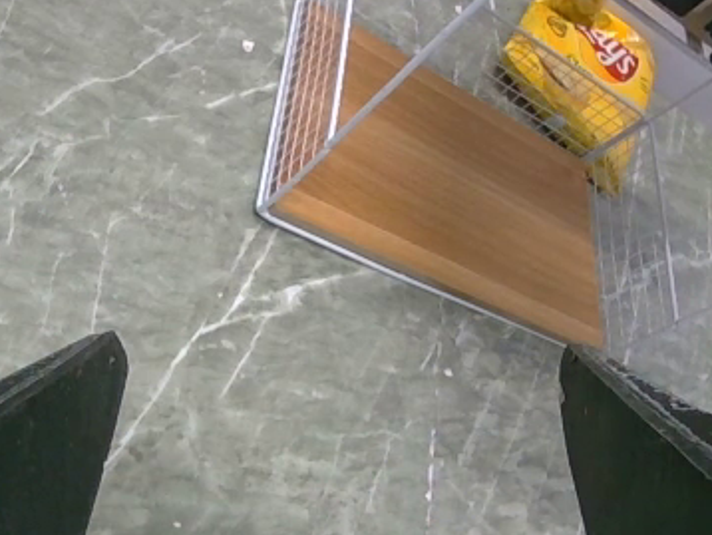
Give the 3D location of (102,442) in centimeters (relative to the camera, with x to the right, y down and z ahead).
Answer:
(-4.6, 3.2, 14.2)

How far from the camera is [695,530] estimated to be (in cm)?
8.6

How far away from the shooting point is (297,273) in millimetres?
475

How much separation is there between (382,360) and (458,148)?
194 millimetres

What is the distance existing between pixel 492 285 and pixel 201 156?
222 millimetres

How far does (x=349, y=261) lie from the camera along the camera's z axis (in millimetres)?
503

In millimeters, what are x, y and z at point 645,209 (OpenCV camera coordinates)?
(280, -56, 747)

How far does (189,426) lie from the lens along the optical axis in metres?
0.40

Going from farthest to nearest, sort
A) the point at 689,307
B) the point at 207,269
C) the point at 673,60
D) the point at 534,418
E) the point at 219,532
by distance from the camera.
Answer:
the point at 673,60
the point at 689,307
the point at 534,418
the point at 207,269
the point at 219,532

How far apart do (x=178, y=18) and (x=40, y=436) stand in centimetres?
43.5

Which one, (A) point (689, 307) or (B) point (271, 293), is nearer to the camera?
(B) point (271, 293)

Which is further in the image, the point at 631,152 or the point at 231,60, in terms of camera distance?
the point at 631,152

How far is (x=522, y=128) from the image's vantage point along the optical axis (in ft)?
2.15

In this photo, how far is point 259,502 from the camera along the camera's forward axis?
0.40 meters

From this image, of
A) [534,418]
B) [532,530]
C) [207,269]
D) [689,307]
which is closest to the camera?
[207,269]

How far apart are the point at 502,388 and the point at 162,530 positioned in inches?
10.17

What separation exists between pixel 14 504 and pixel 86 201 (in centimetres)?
32.9

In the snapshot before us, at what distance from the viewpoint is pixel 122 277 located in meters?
0.41

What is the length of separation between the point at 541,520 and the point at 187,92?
0.36 metres

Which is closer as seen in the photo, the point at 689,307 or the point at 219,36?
the point at 219,36

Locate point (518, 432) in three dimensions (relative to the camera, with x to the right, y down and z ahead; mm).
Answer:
(110, 112, 527)

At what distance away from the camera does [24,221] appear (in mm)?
391

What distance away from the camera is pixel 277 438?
423mm
